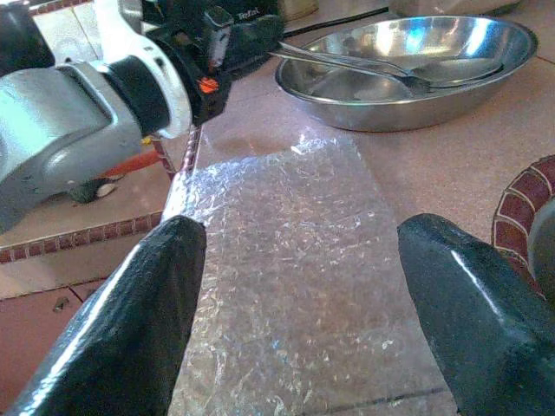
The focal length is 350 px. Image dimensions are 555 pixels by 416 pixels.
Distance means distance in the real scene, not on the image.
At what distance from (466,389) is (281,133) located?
8.96 inches

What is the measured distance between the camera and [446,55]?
27.8 cm

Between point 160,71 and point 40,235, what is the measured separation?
375 mm

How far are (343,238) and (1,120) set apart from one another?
0.173 meters

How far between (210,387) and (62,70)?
0.175 m

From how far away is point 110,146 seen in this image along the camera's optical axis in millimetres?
185

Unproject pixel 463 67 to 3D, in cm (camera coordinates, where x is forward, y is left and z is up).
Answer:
(26.2, -14.4, 10.4)

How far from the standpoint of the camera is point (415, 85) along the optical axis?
269mm

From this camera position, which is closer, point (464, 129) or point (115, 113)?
point (115, 113)

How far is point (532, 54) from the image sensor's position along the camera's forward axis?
0.692ft

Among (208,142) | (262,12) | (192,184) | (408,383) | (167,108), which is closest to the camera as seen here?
(408,383)

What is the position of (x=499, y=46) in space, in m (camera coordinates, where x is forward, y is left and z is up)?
(0.245, -0.161, 0.112)

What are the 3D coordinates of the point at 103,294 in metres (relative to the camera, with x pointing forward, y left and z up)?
(0.062, 0.031, -0.016)

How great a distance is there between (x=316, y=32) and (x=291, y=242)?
39.1 cm

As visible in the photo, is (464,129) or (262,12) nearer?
(464,129)

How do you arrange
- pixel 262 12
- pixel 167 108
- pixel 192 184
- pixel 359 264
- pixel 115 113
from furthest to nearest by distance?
pixel 262 12, pixel 192 184, pixel 167 108, pixel 115 113, pixel 359 264

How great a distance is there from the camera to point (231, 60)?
0.739ft

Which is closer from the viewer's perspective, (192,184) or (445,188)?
(445,188)

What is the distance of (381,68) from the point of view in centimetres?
30.1

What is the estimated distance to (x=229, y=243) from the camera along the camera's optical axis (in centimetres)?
19.0

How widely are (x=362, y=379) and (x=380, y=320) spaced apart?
0.024 meters

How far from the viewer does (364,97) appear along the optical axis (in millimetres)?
280

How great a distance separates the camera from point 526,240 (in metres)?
0.158
